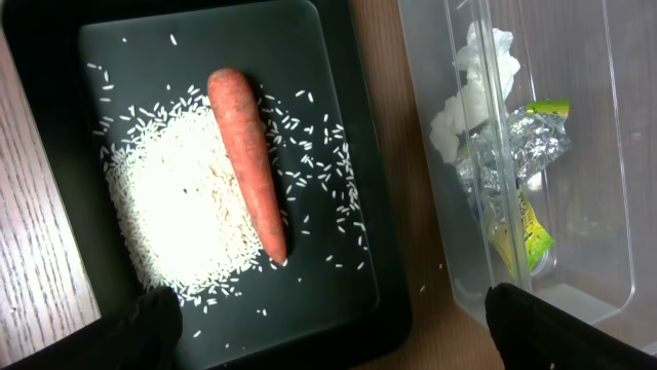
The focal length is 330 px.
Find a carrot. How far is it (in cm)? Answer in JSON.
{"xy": [229, 90], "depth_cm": 21.5}
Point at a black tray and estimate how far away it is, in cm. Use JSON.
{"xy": [336, 323], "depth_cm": 26.7}
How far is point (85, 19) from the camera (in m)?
0.208
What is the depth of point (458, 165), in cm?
24.6
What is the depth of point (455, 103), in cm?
22.1
